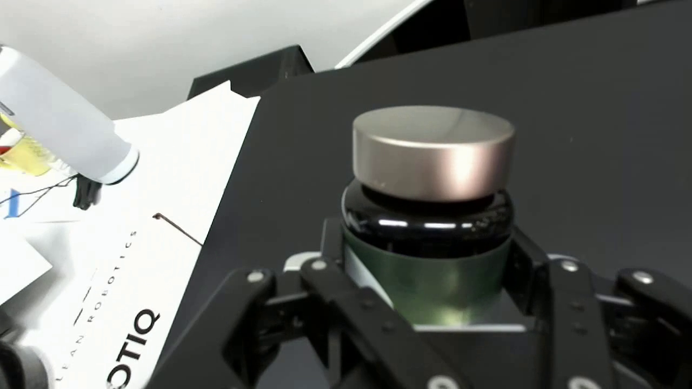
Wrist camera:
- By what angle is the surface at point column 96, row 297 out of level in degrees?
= 1
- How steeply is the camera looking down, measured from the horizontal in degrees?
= 50
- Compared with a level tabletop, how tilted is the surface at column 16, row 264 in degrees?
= 55
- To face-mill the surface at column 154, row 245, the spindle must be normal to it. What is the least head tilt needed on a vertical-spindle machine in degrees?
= 88
